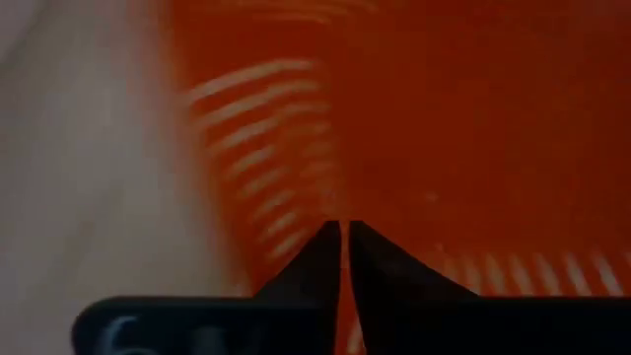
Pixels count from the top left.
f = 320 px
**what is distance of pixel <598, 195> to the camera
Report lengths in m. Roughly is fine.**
0.15 m or so.

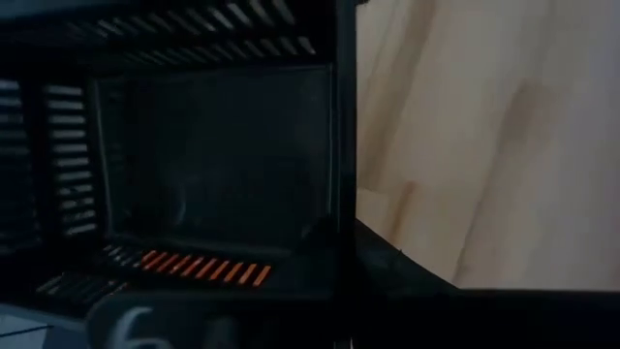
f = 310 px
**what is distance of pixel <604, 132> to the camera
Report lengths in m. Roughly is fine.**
0.31 m or so.

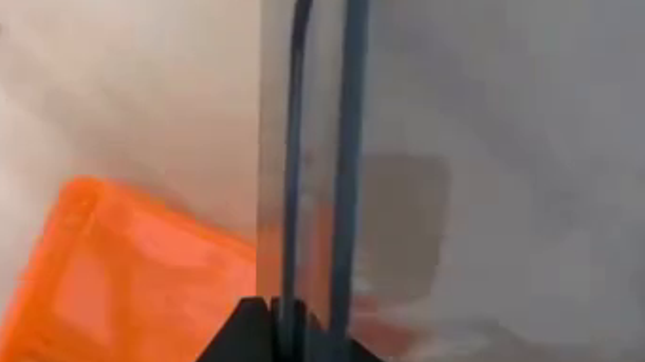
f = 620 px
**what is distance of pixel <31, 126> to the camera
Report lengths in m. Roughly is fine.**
0.26 m or so.

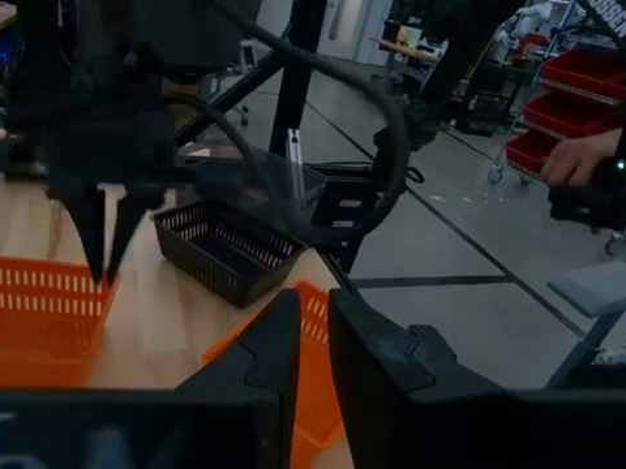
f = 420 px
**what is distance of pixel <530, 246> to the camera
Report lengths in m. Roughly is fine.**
3.07 m or so.

